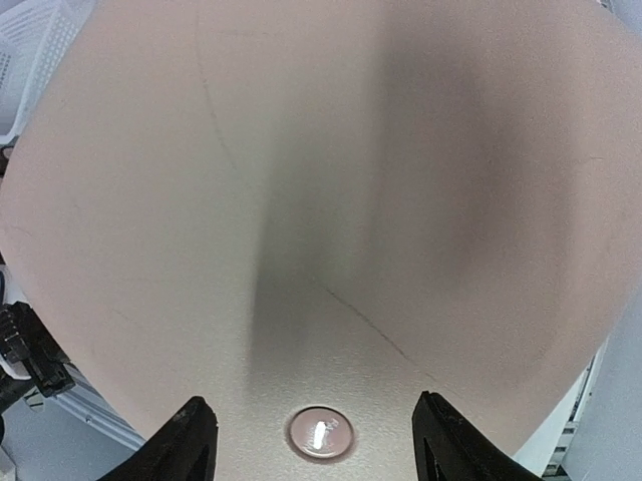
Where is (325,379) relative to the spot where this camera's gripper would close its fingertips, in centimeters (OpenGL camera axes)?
(0.4, -0.2, -3.4)

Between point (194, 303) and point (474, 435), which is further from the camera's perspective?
point (194, 303)

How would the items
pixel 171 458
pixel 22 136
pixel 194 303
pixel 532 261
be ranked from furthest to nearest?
pixel 22 136
pixel 194 303
pixel 532 261
pixel 171 458

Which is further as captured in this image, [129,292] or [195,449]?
[129,292]

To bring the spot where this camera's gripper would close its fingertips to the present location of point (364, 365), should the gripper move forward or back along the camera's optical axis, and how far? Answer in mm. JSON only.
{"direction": "forward", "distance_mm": 31}

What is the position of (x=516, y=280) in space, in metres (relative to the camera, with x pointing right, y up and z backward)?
(0.075, -0.014, -0.113)

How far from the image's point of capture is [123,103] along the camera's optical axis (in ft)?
0.48

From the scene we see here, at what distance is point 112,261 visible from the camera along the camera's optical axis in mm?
148

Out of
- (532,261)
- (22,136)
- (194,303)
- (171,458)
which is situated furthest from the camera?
(22,136)

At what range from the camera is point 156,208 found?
142mm

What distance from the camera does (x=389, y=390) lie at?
12.3 cm

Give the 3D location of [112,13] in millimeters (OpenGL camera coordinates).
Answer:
(-118, 134, -148)

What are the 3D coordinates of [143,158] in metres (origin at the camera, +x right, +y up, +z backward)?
(-0.078, 0.038, -0.143)

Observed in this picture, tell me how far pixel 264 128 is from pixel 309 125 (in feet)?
0.06

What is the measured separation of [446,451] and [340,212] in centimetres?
8.7

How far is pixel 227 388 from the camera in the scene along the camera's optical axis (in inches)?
5.36

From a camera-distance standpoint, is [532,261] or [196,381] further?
[196,381]

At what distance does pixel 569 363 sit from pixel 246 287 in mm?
137

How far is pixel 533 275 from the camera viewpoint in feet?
0.37

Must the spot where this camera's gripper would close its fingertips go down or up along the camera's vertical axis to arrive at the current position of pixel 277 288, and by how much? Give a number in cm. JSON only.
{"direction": "up", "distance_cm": 3.3}

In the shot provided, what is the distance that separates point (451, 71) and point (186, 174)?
0.390 feet

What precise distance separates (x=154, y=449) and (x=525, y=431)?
138 mm

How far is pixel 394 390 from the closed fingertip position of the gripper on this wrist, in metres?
0.04

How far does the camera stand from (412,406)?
0.12m

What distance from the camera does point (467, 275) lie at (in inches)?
4.63

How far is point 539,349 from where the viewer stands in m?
0.11

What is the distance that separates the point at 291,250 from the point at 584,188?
120mm
